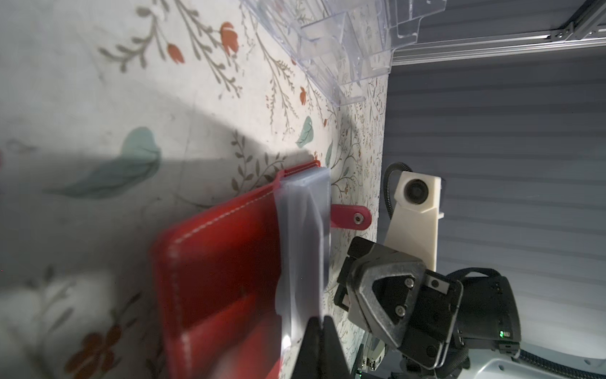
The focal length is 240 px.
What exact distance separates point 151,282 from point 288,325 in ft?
0.238

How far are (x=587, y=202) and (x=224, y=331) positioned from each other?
87.2cm

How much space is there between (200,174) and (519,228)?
2.641 ft

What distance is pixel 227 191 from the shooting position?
110 millimetres

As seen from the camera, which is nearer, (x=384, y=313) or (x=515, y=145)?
(x=384, y=313)

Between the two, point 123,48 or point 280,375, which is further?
point 280,375

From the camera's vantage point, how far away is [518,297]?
60.4cm

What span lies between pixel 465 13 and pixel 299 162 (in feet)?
2.196

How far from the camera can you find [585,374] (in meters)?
0.240

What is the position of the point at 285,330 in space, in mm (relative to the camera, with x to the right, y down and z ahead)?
(-9, 69, 128)

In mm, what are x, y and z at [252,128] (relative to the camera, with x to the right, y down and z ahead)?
(-25, -29, 124)

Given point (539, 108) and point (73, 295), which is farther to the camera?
point (539, 108)

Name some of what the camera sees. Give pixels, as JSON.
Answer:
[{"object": "red card holder", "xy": [227, 260]}]

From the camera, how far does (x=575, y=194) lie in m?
0.565

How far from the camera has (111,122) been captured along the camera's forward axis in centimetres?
6.8

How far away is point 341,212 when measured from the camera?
21.0 centimetres

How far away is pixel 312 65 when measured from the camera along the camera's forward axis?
0.182 meters

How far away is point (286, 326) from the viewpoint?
0.127 metres
